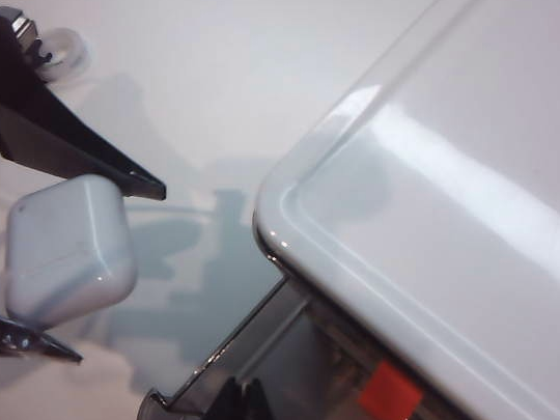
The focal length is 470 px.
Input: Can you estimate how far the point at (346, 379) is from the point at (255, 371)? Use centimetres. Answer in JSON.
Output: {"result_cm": 5.4}
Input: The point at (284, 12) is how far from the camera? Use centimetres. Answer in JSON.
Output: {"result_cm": 40.6}
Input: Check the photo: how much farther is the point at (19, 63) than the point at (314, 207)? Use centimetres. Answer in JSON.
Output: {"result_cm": 4.3}
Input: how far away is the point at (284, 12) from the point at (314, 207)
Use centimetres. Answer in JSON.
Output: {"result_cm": 30.9}
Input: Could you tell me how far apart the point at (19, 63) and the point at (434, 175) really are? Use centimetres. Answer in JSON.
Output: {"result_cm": 16.3}
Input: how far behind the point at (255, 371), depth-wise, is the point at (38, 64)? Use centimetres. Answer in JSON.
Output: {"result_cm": 12.6}
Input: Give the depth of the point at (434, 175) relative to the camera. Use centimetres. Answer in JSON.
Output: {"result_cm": 14.4}
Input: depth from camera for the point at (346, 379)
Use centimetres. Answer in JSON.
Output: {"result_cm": 27.1}
